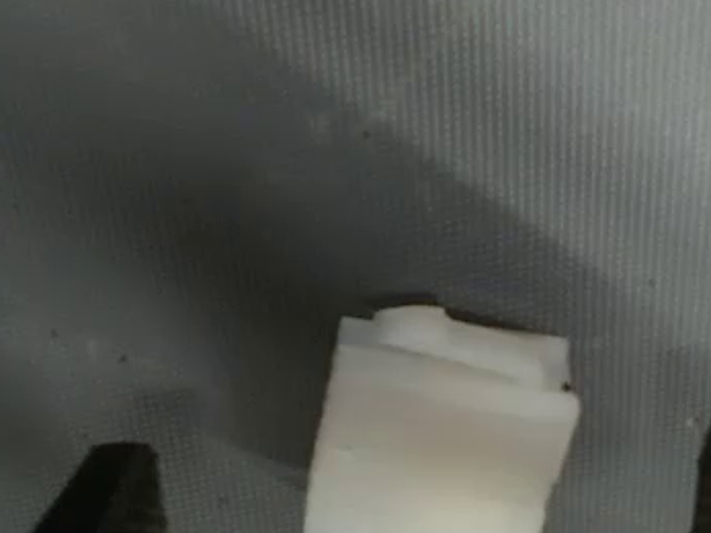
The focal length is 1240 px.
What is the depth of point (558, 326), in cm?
13.2
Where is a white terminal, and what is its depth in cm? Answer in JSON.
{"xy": [449, 417], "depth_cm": 12.6}
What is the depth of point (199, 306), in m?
0.130
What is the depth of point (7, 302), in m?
0.129
